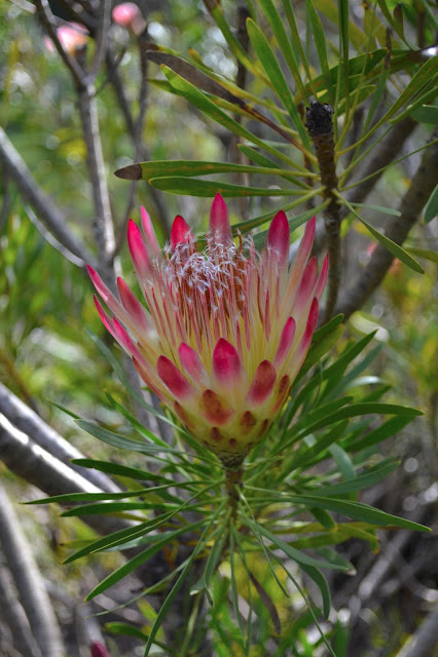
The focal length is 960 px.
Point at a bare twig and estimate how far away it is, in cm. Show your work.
Position in the image: (98, 180)
Edges: (87, 85), (112, 284)
Apparent size = √((112 − 87)² + (284 − 85)²) = 201 px
Physical size ≈ 13.4 cm
Distance = focal length × physical size / apparent size = 960 × 13.4 / 201 = 64.0 cm
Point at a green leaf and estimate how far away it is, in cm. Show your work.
Position in the image: (197, 169)
Edges: (115, 171), (290, 171)
Apparent size = 290 − 115 = 175 px
Physical size ≈ 7.7 cm
Distance = focal length × physical size / apparent size = 960 × 7.7 / 175 = 42.2 cm
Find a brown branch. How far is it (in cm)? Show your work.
Position in the image: (330, 186)
Edges: (320, 104), (330, 317)
Apparent size = √((330 − 320)² + (317 − 104)²) = 213 px
Physical size ≈ 9.4 cm
Distance = focal length × physical size / apparent size = 960 × 9.4 / 213 = 42.4 cm
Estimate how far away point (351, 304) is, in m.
0.567
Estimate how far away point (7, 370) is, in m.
0.694
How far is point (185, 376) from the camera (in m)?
0.397
